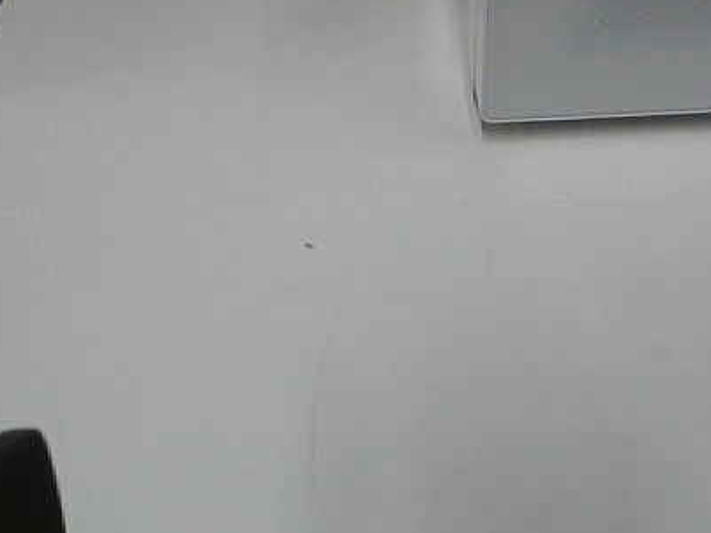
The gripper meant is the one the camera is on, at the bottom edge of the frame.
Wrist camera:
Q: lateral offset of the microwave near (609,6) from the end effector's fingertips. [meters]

Estimate: 0.116 meters right.

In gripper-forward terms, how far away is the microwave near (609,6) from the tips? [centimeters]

39.9 centimeters forward.

